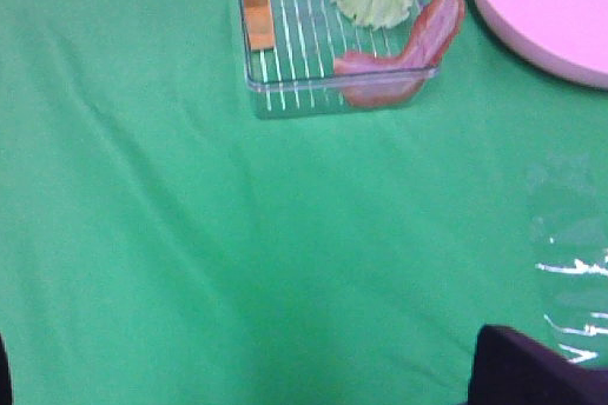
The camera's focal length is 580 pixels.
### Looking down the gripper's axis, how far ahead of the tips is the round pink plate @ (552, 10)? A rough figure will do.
0.37 meters

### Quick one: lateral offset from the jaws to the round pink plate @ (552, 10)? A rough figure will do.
0.24 meters to the right

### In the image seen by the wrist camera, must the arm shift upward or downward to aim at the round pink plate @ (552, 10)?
Up

